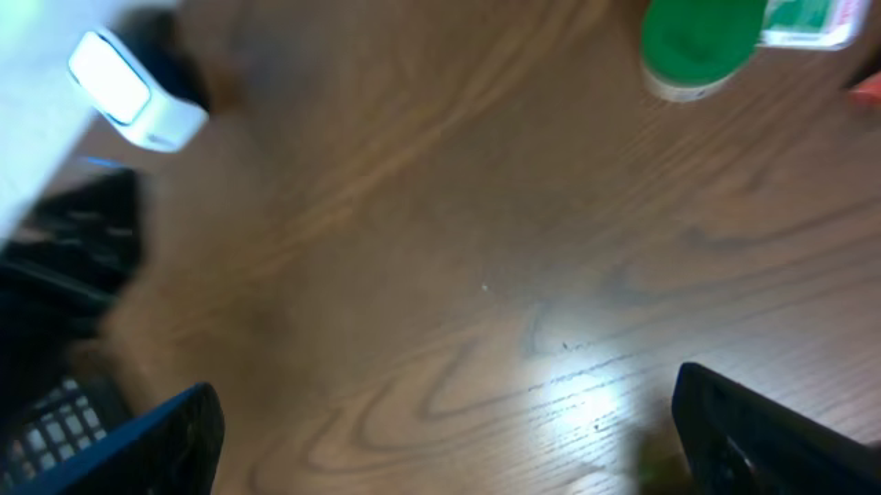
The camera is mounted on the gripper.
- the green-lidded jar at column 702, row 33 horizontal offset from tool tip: 0.16 meters to the right.
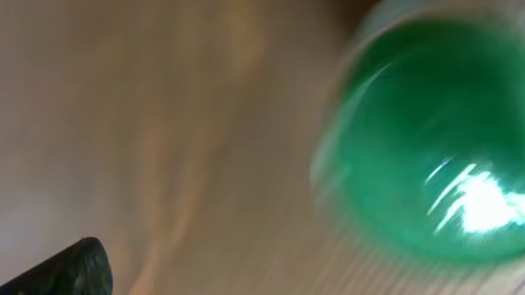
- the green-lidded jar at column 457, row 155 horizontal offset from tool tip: 0.03 meters to the right.
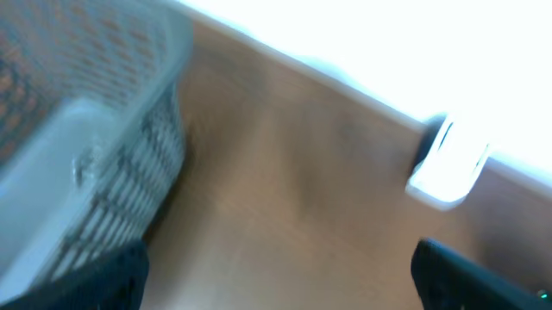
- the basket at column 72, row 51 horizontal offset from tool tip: 0.28 meters to the left.
